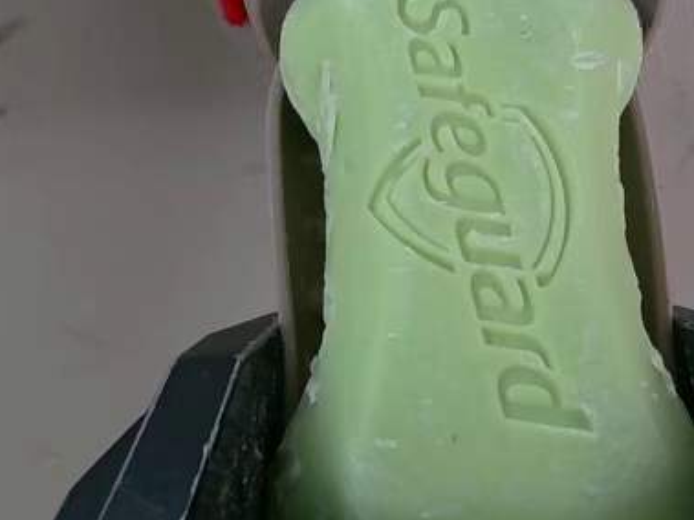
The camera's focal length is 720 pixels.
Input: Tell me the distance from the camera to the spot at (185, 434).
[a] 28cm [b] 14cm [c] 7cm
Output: c
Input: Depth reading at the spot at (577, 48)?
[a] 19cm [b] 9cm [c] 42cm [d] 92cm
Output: b
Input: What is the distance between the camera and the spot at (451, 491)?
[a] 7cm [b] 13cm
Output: a
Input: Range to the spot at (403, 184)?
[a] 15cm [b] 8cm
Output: b
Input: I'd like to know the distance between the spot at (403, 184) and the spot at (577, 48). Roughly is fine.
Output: 3cm
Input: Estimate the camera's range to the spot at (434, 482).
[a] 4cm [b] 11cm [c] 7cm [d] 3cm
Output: c
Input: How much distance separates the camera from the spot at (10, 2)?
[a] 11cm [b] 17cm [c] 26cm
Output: b
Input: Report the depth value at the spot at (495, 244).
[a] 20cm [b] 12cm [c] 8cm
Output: c
